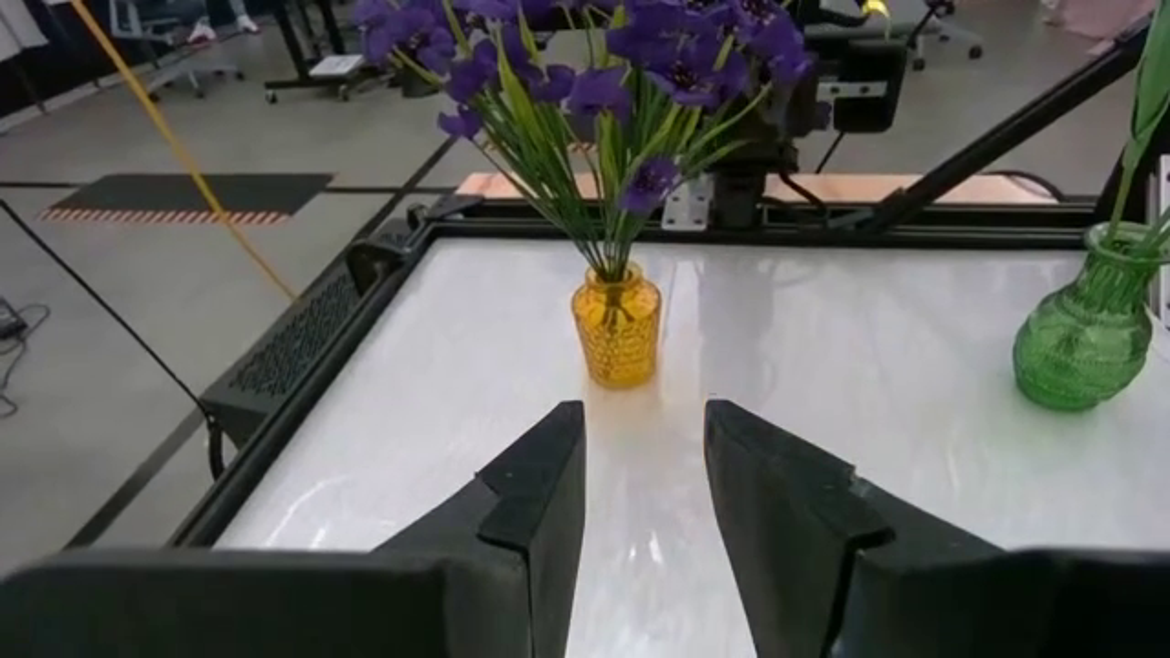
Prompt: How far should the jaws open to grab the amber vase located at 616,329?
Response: 6.6 centimeters

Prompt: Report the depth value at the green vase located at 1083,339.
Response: 40.4 centimeters

